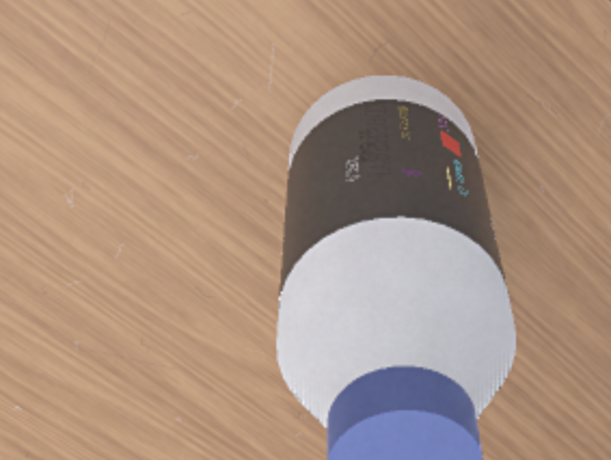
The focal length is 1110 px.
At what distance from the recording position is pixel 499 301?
0.232 metres

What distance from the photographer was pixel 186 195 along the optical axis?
32.1 centimetres

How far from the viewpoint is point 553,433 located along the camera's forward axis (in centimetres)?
36.6

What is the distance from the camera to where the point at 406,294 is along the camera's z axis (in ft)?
0.729

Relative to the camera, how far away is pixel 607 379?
35.3 centimetres

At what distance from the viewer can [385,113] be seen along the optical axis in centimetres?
28.0

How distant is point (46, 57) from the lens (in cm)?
30.0

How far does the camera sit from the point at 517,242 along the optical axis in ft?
1.072

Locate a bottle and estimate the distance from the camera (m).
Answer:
(391, 296), 0.222 m
